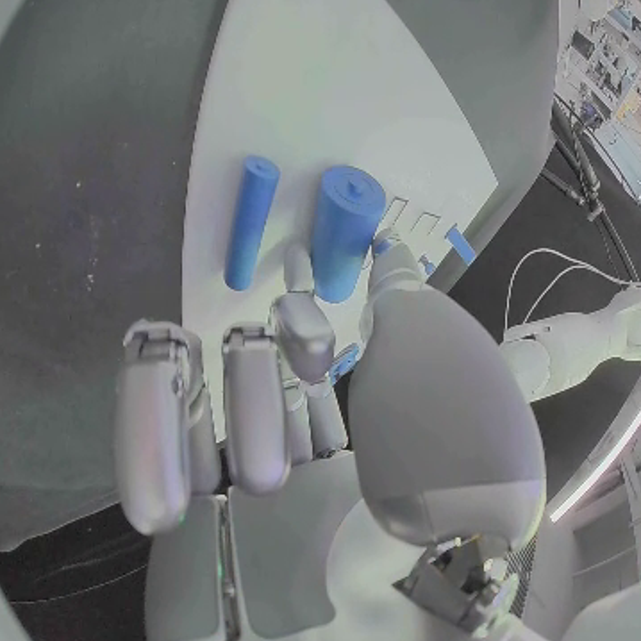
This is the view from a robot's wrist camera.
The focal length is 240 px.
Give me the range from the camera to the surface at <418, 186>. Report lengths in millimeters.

167 millimeters or so.

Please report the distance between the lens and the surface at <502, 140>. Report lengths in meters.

The depth is 0.194 meters.

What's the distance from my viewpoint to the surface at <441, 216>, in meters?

I'd say 0.234 meters.

